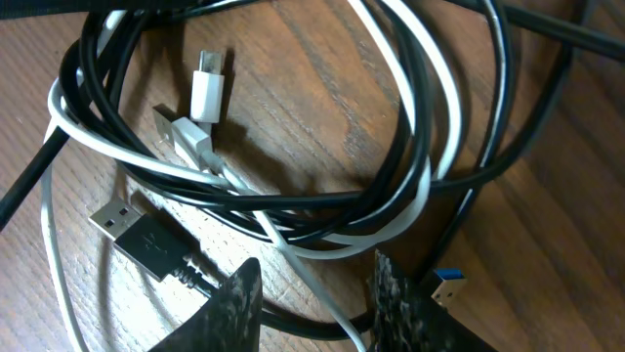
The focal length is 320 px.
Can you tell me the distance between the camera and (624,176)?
9.7 cm

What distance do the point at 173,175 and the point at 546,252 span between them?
0.119 m

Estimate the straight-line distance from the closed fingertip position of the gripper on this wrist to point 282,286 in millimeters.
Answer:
24

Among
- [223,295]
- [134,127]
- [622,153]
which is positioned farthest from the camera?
[134,127]

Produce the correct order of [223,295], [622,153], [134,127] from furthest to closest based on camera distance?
[134,127]
[622,153]
[223,295]

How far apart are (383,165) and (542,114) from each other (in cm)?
5.1

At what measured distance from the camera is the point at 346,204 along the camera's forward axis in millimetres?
100

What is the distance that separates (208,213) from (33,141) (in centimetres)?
8.1

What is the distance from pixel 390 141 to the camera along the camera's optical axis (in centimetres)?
10.6

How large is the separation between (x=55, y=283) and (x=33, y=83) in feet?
0.263

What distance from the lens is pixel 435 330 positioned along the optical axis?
0.193 feet

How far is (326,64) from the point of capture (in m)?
0.107

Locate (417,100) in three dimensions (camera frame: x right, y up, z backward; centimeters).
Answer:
(3.3, 2.3, -9.8)

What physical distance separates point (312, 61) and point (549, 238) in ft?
0.318

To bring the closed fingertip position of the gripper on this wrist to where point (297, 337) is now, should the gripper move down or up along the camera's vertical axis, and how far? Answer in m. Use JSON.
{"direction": "down", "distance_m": 0.026}

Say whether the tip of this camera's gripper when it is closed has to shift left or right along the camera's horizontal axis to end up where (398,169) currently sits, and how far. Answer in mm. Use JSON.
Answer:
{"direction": "right", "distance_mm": 30}

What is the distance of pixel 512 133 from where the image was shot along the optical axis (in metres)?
0.100

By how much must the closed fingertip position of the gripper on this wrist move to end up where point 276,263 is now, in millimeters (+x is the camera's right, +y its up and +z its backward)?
(-12, 2, -21)

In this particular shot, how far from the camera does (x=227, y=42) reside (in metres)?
0.111

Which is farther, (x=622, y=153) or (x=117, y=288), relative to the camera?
(x=117, y=288)

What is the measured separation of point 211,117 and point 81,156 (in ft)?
0.192

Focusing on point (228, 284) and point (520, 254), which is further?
point (520, 254)

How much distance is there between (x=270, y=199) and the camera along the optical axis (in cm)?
9.3

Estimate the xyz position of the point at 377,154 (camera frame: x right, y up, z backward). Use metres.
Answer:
(0.023, 0.007, -0.107)

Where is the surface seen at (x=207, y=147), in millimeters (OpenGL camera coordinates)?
(-32, 9, -99)

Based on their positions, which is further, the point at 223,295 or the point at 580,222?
the point at 580,222

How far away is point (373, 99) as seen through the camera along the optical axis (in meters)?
0.106
